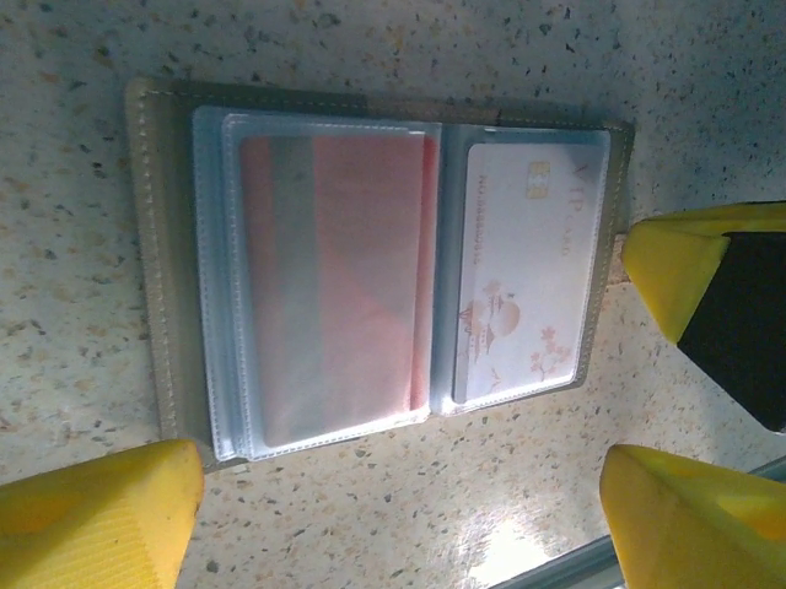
How much lateral travel brings the tool tip in line with the whitish card at (x=528, y=282)?
[a] 43 millimetres left [b] 43 millimetres right
Answer: b
How far should I advance the hand so its fingertips are level with the reddish card at (x=333, y=282)?
[a] 50 millimetres [b] 11 millimetres [c] 30 millimetres [d] 18 millimetres
Answer: a
What distance along the pointing axis separates the jaws from the whitish card at (x=528, y=282)?
[a] 79 millimetres [b] 353 millimetres [c] 747 millimetres [d] 166 millimetres
Answer: a
In which direction and by how much should the end effector translate sideways to align with the reddish card at (x=333, y=282)?
Answer: 18 millimetres left
